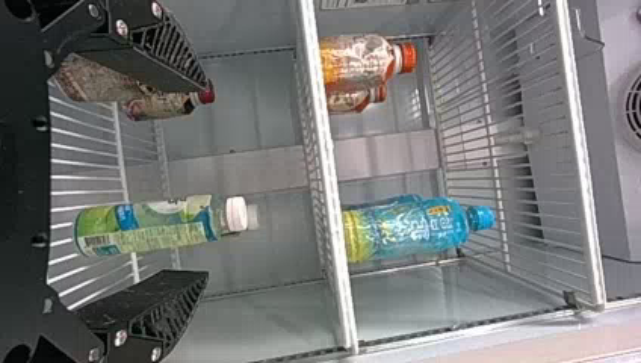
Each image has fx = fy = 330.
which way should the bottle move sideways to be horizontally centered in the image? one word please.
right
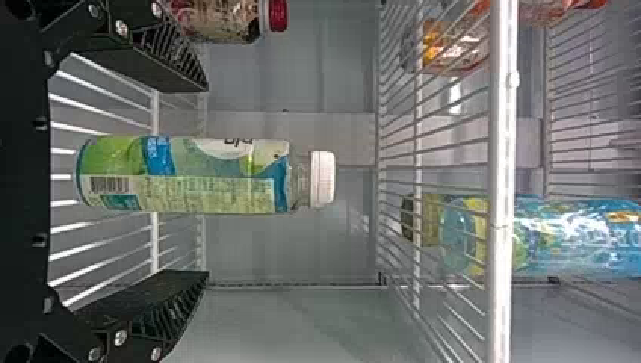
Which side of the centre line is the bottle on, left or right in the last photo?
left
